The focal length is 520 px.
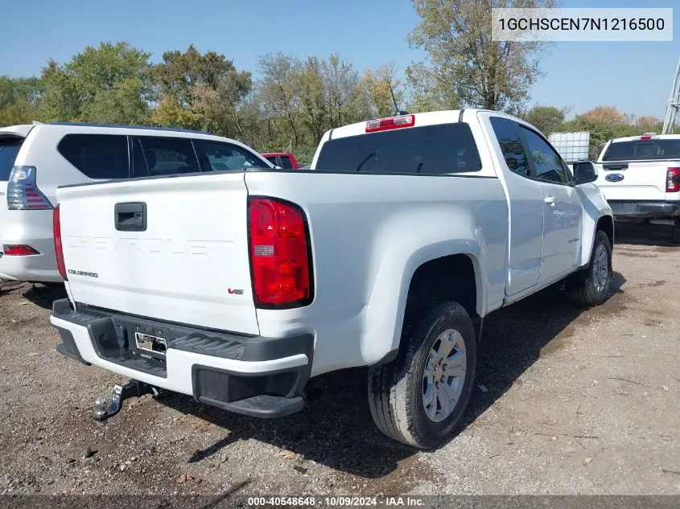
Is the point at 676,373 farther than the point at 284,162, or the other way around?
the point at 284,162

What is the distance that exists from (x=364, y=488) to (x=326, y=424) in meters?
0.69

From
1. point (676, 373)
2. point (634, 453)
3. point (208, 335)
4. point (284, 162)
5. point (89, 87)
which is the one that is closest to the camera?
point (208, 335)

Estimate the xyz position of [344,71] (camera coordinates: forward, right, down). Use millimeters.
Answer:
(29812, 233, -10571)

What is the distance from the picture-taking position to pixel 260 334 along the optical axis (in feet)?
6.99

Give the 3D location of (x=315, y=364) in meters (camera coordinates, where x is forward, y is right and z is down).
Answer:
(2.22, -0.11, 0.47)

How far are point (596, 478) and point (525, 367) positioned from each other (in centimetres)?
144

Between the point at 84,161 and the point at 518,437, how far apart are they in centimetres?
479

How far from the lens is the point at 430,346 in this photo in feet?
8.96

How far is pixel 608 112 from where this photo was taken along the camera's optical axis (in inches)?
2096

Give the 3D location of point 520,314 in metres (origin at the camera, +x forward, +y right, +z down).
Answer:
(5.51, 1.93, 0.64)

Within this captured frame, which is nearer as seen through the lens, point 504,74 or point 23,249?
point 23,249

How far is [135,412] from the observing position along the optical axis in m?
3.48

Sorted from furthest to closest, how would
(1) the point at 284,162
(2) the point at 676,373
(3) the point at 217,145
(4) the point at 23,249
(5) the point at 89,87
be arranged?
(5) the point at 89,87
(1) the point at 284,162
(3) the point at 217,145
(4) the point at 23,249
(2) the point at 676,373

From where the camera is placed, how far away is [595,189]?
545 centimetres

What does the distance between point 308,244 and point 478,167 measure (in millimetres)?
2003

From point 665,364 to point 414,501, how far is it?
2.65m

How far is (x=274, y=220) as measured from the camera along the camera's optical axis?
2031mm

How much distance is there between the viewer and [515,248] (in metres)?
3.59

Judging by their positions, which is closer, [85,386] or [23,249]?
[85,386]

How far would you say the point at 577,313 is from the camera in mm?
5480

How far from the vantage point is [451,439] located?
3027 mm

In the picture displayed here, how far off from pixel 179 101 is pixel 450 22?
21.8 metres
